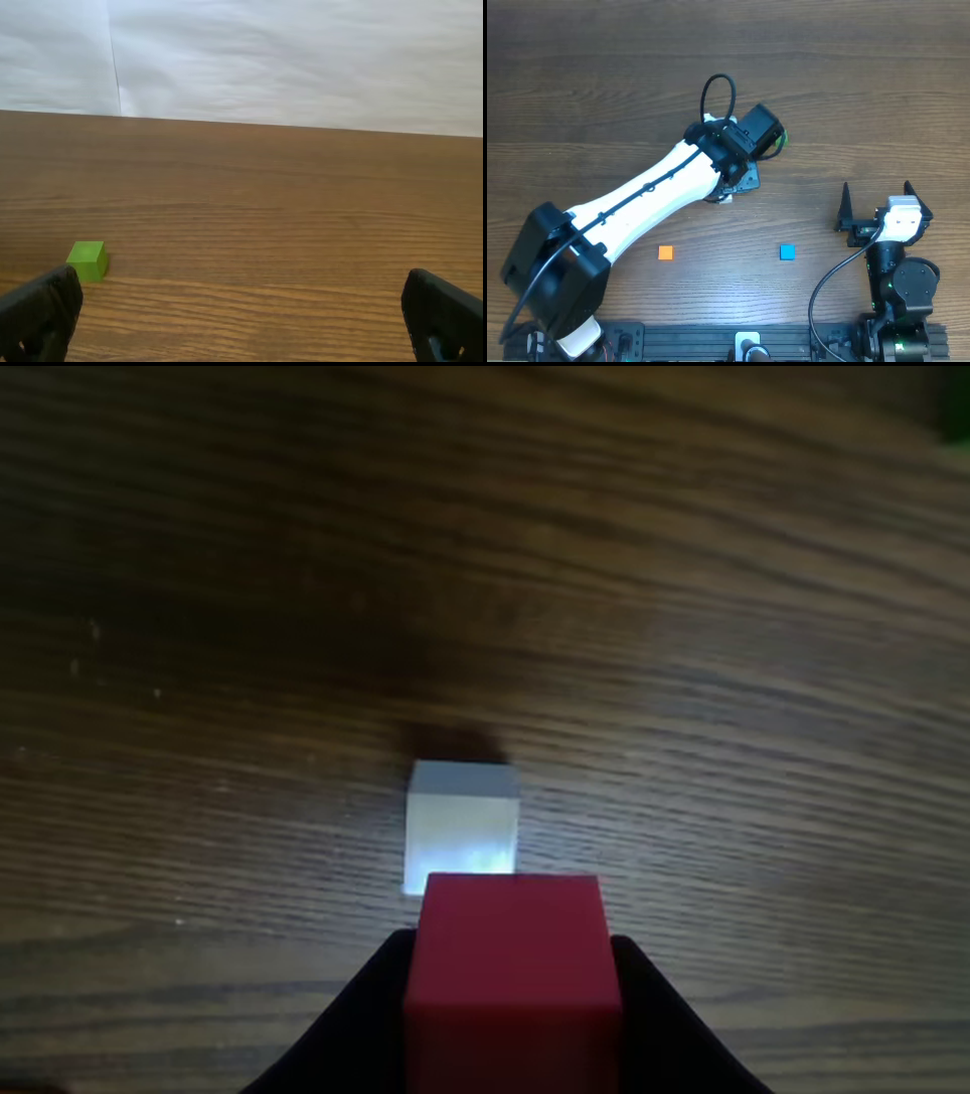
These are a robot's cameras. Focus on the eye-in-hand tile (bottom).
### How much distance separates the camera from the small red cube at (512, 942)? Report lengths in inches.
~3.3 in.

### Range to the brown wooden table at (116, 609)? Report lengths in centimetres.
~16.2 cm.

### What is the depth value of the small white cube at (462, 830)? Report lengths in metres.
~0.151 m.

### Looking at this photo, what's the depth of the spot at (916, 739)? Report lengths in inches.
~7.0 in.

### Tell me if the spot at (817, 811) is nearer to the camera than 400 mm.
Yep.

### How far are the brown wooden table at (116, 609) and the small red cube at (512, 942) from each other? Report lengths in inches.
~5.3 in.

